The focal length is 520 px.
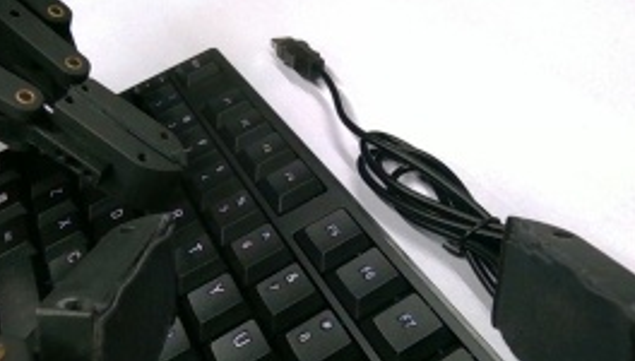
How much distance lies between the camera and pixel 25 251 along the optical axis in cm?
18.0

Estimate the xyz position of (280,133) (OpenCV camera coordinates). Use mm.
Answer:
(-15, -18, 204)

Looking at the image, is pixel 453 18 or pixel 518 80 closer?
pixel 518 80

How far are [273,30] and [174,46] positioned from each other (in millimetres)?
58

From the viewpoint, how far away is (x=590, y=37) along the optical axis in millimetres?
251

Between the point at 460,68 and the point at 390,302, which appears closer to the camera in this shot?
the point at 390,302

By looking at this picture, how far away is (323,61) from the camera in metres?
0.250

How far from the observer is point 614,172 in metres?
0.193

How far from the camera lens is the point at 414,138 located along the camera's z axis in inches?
8.64

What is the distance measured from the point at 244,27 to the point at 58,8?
0.139 metres

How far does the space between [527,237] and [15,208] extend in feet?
0.613

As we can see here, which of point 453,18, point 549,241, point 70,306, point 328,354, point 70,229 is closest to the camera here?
point 70,306

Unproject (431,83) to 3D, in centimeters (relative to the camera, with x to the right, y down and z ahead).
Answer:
(5.1, -4.4, 24.4)

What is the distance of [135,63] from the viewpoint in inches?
11.58

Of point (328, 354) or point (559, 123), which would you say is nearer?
point (328, 354)

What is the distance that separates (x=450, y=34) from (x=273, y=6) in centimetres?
11.0

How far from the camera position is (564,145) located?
0.205m

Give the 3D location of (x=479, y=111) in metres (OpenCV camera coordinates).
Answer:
(0.067, -0.028, 0.225)

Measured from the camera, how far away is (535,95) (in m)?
0.228

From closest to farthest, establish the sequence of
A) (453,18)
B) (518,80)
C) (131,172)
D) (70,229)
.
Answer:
1. (131,172)
2. (70,229)
3. (518,80)
4. (453,18)

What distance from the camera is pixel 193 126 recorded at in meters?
0.212

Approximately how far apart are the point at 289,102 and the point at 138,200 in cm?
10.4

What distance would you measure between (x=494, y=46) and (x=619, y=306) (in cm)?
21.0
